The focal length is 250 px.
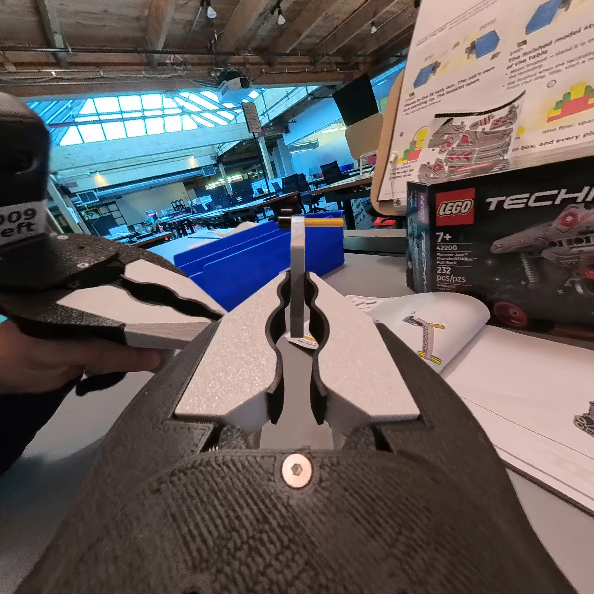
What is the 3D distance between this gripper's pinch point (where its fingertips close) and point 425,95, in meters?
0.400

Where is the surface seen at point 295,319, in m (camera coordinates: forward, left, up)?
(0.144, 0.001, -0.013)

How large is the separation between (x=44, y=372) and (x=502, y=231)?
0.357 meters

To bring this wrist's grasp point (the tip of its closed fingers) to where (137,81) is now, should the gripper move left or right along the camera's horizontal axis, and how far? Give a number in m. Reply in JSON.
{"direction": "left", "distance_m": 2.571}

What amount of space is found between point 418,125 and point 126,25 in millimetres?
5321

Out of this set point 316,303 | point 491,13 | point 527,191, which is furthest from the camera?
point 491,13

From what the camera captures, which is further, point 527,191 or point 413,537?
point 527,191

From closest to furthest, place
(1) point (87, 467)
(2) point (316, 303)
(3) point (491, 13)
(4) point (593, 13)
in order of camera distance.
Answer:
(2) point (316, 303) < (1) point (87, 467) < (4) point (593, 13) < (3) point (491, 13)

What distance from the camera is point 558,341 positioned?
0.210m

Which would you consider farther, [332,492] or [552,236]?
[552,236]

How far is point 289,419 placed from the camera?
8.17 inches

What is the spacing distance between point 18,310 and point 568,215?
34.4cm

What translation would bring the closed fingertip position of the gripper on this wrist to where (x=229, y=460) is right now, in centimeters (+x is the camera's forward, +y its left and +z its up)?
(-10.2, 1.4, -4.8)

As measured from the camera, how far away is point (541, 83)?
26.5 centimetres

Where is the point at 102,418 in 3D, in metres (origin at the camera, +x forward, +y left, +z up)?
(0.268, 0.209, -0.131)

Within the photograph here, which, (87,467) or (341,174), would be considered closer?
(87,467)

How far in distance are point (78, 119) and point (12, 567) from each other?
23.562 feet

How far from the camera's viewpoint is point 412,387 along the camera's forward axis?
70 millimetres

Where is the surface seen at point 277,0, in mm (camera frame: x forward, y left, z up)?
(3877, 306, 4608)

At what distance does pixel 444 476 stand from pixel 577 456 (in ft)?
0.513

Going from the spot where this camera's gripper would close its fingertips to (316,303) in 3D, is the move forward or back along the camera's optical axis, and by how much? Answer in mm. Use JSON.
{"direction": "back", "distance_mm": 47}

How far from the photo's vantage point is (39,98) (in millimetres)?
3546

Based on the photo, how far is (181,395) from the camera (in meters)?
0.068

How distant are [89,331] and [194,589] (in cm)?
13.8

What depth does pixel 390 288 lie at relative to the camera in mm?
369

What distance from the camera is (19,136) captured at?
0.418 feet

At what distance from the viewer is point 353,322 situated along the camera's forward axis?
94 millimetres
